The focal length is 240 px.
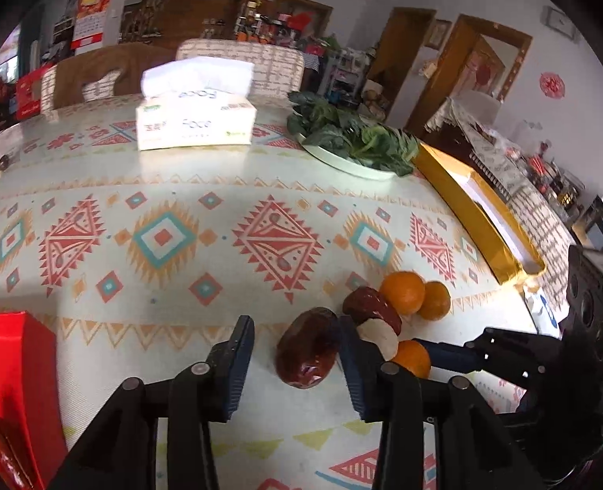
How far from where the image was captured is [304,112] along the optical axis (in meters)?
0.34

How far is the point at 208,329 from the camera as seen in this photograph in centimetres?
13.2

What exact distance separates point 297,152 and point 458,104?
1724mm

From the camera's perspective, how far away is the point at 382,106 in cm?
284.1

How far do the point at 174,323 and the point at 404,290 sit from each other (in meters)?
0.15

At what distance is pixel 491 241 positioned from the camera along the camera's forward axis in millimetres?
279

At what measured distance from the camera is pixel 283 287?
0.551ft

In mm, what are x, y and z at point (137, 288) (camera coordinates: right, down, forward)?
(-109, 28, 132)

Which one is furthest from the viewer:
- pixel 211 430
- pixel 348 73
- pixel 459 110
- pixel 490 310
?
pixel 348 73

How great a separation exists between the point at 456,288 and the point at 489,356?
120mm

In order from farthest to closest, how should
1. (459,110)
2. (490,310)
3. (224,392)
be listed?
(459,110) > (490,310) > (224,392)

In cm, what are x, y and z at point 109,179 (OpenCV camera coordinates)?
(-19.9, -7.2, 18.7)

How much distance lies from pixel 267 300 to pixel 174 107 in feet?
0.74

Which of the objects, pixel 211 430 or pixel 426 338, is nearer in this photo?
pixel 211 430

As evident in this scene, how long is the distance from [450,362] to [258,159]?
277mm

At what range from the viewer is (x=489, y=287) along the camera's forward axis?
0.25m

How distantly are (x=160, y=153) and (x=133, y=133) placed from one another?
3.56 inches

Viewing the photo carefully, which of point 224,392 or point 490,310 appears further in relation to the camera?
point 490,310

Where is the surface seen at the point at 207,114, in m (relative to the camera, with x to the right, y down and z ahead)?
(-0.103, -0.148, 0.229)

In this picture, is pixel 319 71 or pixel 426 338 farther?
pixel 319 71

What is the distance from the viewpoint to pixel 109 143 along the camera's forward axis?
0.23 metres

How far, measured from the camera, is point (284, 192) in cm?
24.1

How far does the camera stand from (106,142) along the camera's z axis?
228 mm
